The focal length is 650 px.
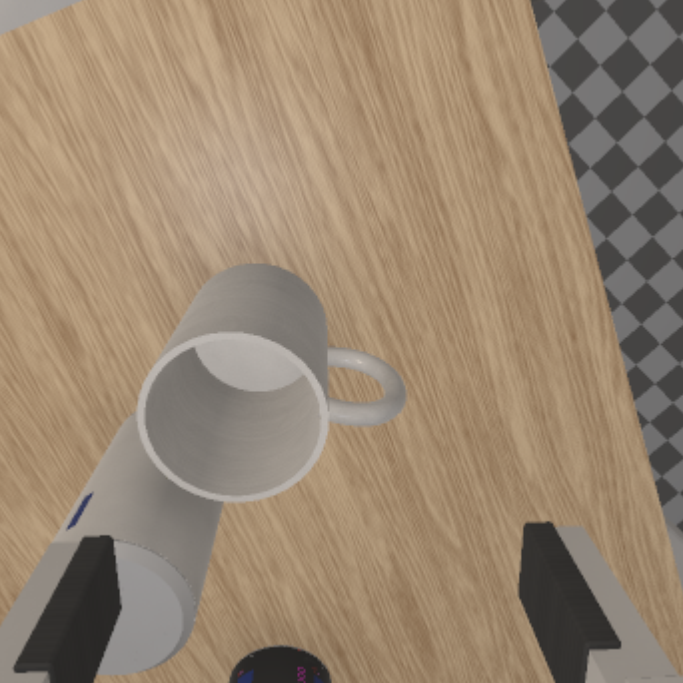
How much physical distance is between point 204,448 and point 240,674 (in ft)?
0.65

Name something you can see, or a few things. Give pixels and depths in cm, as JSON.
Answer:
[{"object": "mug", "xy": [250, 392], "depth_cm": 35.5}, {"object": "can", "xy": [146, 550], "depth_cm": 25.3}]

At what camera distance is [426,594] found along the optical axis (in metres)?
0.42

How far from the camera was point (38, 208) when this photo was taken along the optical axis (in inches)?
12.58

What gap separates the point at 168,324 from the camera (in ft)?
1.13

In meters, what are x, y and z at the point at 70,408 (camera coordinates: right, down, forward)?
(-0.149, 0.036, 0.361)

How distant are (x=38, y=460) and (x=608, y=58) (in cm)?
93.1

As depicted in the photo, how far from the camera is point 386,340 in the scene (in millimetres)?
351

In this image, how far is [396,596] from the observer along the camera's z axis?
0.42 metres

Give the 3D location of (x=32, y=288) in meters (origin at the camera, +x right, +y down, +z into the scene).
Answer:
(-0.160, -0.028, 0.335)

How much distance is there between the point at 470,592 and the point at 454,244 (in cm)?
22.3

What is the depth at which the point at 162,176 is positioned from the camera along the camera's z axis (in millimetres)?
315

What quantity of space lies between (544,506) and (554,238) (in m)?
0.16

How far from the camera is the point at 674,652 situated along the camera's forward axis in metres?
0.44

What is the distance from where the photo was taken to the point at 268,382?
0.35 m
